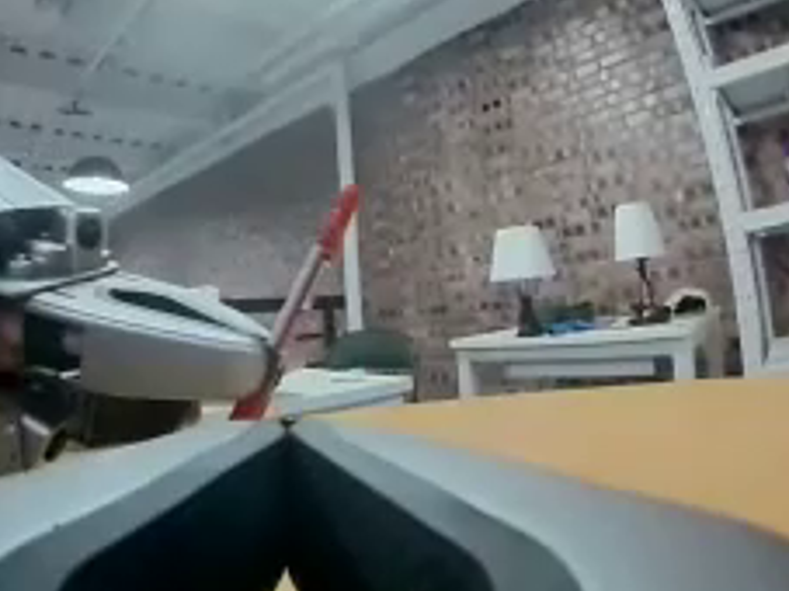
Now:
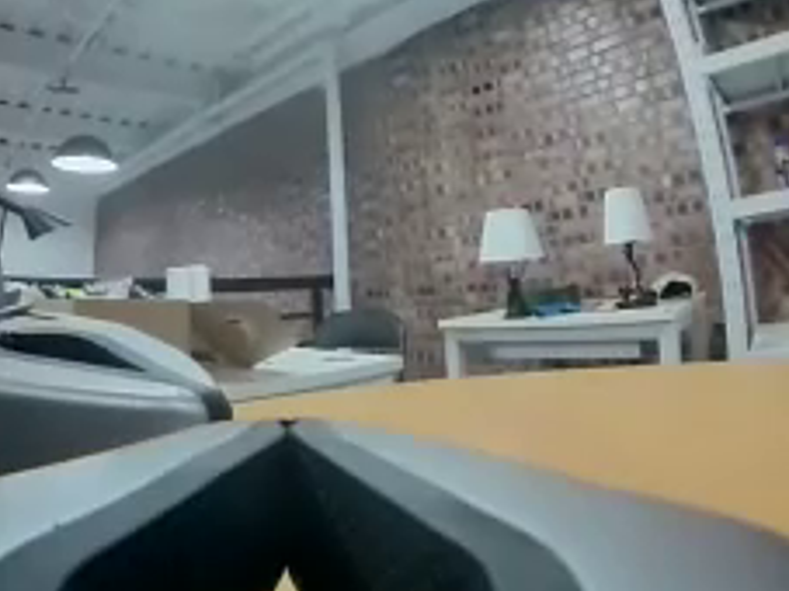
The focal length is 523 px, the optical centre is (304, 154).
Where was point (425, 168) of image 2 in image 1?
[436, 186]
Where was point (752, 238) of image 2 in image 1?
[766, 250]
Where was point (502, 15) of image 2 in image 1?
[509, 32]
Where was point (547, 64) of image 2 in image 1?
[555, 80]
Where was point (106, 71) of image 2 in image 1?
[116, 93]
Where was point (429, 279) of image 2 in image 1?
[441, 298]
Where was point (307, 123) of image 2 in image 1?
[317, 143]
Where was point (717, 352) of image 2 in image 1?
[732, 368]
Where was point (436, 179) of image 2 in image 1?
[446, 197]
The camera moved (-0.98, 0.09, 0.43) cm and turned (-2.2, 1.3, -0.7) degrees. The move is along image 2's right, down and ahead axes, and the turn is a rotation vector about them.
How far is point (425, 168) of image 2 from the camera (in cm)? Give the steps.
Match in image 1: (436, 186)
Lens distortion: small
Without the rotation = (436, 186) rotated by (2.2, -1.3, 0.7) degrees = (423, 167)
Parallax in x = 423 - 425 = -2 px, too small to triangulate
Depth by eye ≈ 282.7 cm
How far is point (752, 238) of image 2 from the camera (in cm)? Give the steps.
Match in image 1: (766, 250)
Lens distortion: too large to triangulate
Depth by eye ≈ 160.6 cm
